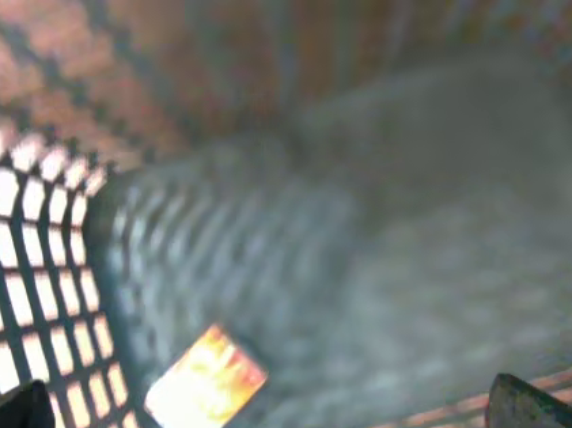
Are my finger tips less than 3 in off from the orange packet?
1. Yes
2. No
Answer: 2
